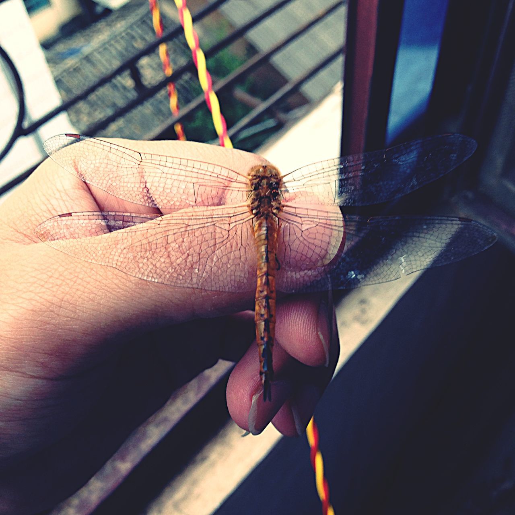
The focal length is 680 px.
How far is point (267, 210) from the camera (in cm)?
12.3
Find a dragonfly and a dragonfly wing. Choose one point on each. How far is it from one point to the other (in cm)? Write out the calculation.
Dragonfly: pixel (261, 223), depth ≈ 12.2 cm
Dragonfly wing: pixel (165, 246), depth ≈ 11.3 cm
Offset in the image plane ≈ 1.7 cm
Depth offset = 12.2 - 11.3 = 0.9 cm
Total distance = sqrt(offset in the image plane^2 + depth offset^2) = sqrt(1.7^2 + 0.9^2) = 1.9 cm
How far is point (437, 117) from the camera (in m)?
0.168
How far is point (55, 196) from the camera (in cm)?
11.8
